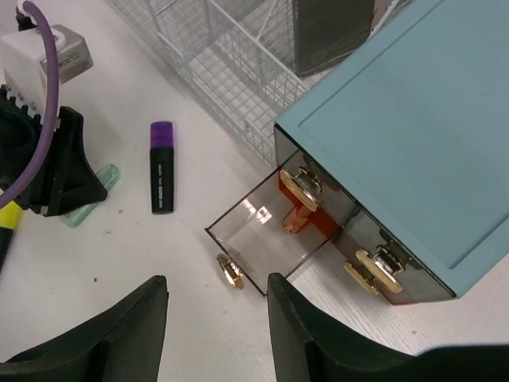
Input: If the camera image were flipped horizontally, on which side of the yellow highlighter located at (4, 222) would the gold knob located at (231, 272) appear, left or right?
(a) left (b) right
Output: (a) left
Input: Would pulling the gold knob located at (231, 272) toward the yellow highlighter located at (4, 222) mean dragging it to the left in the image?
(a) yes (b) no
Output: (a) yes
